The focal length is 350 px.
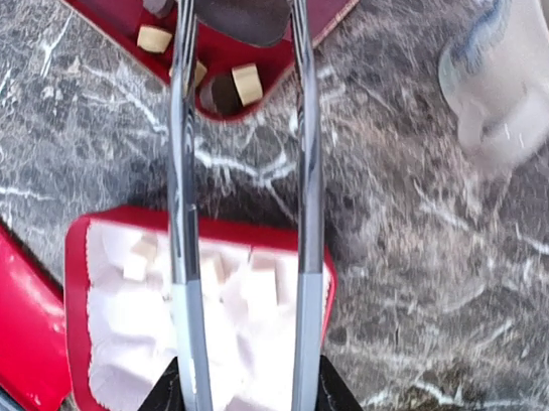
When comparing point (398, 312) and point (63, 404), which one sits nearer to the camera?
point (398, 312)

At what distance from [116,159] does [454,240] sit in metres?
0.278

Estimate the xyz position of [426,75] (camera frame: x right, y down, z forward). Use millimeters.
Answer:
(118, -98, 235)

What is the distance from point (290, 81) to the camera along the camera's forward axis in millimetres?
242

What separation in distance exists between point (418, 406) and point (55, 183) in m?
0.386

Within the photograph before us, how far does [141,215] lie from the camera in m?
0.231

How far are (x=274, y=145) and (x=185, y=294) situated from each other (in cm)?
19.6

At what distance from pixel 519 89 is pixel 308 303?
150 mm

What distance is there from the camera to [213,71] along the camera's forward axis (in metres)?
0.243

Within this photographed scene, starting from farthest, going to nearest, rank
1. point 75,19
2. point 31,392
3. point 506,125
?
point 31,392, point 75,19, point 506,125

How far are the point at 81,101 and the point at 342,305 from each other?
0.901 ft

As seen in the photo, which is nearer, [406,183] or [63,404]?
[406,183]

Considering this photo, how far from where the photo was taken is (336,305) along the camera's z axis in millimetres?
258

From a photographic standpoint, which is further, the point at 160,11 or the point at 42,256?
the point at 42,256

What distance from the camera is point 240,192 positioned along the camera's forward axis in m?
0.254

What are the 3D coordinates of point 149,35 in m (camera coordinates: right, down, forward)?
(-0.092, -0.127, 0.224)

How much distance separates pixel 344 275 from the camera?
255mm

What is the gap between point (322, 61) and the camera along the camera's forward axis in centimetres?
23.9

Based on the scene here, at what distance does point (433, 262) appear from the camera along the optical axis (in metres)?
0.250

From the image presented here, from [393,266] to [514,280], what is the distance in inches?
4.69

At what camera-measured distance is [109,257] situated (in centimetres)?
26.0

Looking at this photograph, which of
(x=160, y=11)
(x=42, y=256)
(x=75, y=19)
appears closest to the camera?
(x=160, y=11)

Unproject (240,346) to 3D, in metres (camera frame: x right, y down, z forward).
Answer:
(-0.024, 0.105, 0.244)
